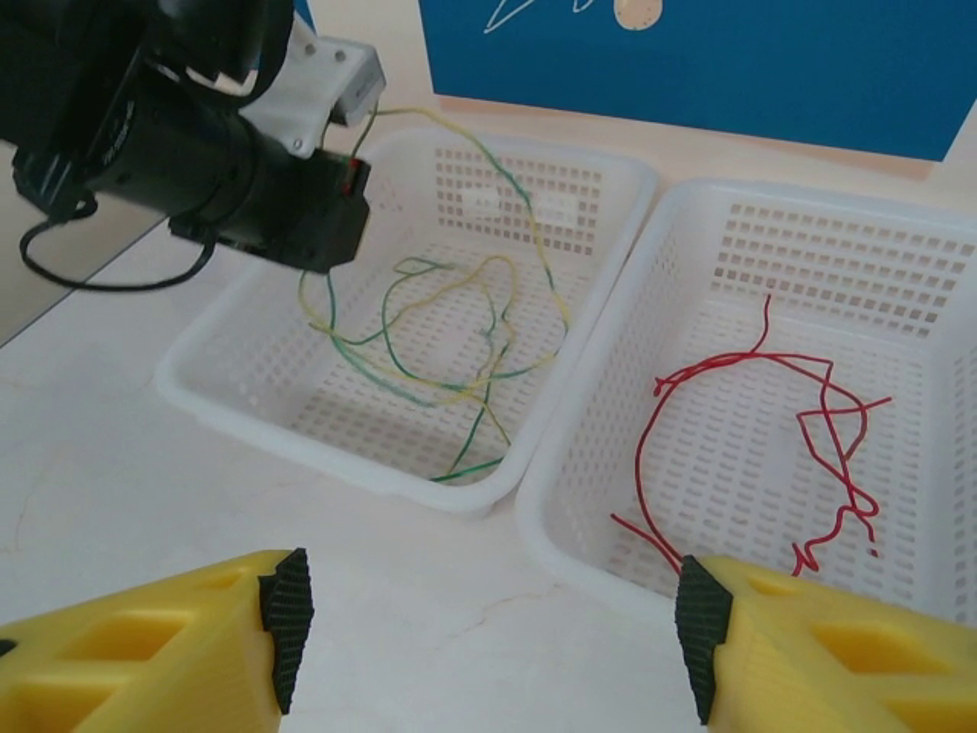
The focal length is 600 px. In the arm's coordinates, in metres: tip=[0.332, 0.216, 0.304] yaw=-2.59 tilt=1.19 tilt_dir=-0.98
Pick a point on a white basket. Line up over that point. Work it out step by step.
White basket: pixel (263, 377)
Going straight down, the gripper lands: below the image
Error right in the image ≈ -0.203 m
Error up in the image ≈ 0.267 m
Image right, in the arm's axes = (cos(yaw), sin(yaw)) = (cos(-2.59), sin(-2.59)) = (-0.852, -0.524)
Image up, in the arm's axes = (-sin(yaw), cos(yaw)) = (0.524, -0.852)
Move = error right * image right + error up * image up = -0.203 * (-0.852, -0.524) + 0.267 * (0.524, -0.852) = (0.313, -0.121) m
Target = tip + move = (0.332, 0.216) + (0.313, -0.121) = (0.645, 0.095) m
Distance to move = sqrt(0.313^2 + (-0.121)^2) = 0.336 m
Lined up before moving (within 0.02 m)? 0.336 >= 0.02, so no
